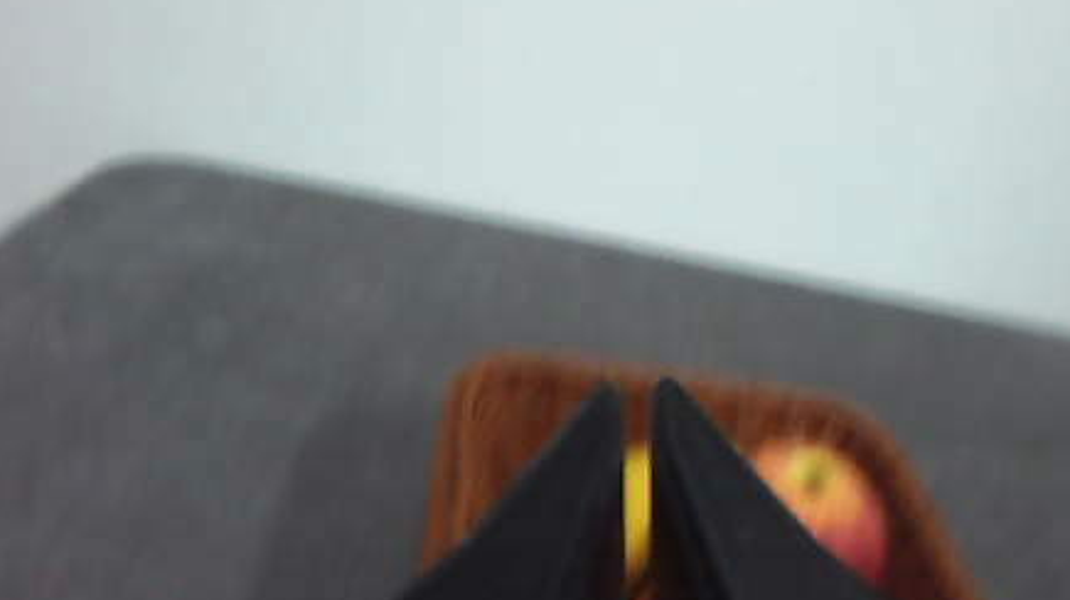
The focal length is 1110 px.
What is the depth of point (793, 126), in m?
0.764
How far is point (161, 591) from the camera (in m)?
0.397
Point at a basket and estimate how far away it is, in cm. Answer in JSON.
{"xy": [500, 453], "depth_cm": 45.2}
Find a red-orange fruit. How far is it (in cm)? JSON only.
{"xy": [830, 510], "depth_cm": 40.2}
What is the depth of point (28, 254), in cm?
60.0
